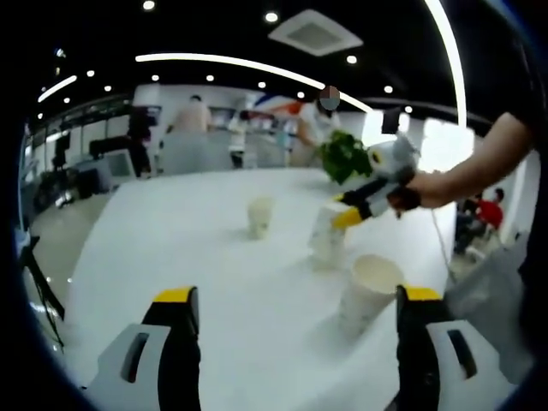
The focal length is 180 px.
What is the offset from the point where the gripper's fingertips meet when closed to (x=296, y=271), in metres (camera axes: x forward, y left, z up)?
(0.213, -0.010, -0.067)

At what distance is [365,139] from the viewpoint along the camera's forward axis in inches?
217.78

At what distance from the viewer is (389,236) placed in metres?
0.512

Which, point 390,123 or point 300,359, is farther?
point 390,123

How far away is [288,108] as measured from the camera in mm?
5363

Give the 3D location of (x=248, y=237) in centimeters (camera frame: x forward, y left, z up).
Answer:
(42.9, 10.7, -6.5)

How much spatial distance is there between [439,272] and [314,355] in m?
0.392

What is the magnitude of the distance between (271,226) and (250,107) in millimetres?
5385

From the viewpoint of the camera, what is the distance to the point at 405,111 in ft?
13.766

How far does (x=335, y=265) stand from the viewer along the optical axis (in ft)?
1.139

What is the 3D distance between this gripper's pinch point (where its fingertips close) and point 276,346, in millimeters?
141

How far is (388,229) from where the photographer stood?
21.99 inches

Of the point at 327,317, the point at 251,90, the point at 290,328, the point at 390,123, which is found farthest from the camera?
the point at 251,90

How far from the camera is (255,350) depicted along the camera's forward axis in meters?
0.177

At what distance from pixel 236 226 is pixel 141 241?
264mm

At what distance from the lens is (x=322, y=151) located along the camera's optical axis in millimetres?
870

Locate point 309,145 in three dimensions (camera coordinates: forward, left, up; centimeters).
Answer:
(153.5, -14.6, 57.0)

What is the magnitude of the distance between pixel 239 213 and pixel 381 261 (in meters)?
0.442

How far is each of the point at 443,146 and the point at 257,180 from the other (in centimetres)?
537.7

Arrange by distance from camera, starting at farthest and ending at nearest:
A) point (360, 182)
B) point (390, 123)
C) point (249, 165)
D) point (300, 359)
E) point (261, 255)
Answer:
point (249, 165) → point (390, 123) → point (360, 182) → point (261, 255) → point (300, 359)

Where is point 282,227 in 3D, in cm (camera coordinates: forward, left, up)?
(50.0, 2.7, -4.5)

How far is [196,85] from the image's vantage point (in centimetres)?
360.1

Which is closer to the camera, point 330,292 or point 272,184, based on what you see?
point 330,292

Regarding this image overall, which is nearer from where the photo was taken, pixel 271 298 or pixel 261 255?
pixel 271 298

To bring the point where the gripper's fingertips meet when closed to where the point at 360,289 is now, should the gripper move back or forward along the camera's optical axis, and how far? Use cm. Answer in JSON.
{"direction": "forward", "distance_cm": 5.1}

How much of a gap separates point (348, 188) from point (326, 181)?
0.270 metres

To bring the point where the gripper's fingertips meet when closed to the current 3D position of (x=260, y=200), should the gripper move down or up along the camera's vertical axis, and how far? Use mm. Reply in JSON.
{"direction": "up", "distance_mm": 74}
